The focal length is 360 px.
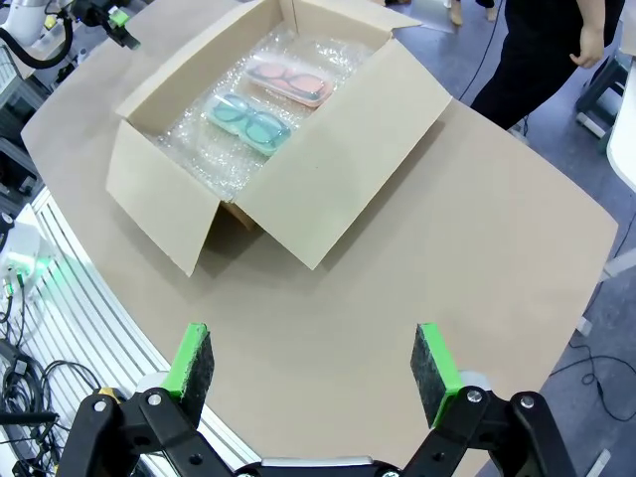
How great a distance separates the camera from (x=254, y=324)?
1.529ft

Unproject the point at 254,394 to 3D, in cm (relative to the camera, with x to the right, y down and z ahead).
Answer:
(-8.3, 19.3, 43.8)

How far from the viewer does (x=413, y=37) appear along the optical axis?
1733 millimetres

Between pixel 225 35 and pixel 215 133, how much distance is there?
177 mm

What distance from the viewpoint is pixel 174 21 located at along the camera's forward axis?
70.7cm

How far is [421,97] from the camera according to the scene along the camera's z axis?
479 mm

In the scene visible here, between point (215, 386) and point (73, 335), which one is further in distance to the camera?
point (73, 335)

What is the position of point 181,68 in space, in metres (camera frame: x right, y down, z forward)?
(-0.222, -0.287, 0.507)

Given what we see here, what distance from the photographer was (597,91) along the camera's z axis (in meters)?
1.260

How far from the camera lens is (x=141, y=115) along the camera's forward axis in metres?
0.504

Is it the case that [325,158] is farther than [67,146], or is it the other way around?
[67,146]

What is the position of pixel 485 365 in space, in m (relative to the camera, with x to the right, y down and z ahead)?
(0.212, 0.152, 0.408)

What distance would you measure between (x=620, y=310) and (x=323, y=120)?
1.382m

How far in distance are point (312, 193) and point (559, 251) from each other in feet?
1.175

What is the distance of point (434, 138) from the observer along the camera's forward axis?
0.513 m

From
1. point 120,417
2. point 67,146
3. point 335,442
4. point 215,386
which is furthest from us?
point 67,146

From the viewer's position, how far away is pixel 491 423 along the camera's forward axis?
8.5 centimetres

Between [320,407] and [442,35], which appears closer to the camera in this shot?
[320,407]

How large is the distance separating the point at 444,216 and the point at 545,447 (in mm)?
433

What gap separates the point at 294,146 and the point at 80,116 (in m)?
0.578

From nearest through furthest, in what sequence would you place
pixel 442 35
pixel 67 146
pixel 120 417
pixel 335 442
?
pixel 120 417 < pixel 335 442 < pixel 67 146 < pixel 442 35

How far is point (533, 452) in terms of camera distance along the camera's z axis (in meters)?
0.069

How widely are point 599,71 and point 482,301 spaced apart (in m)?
1.822
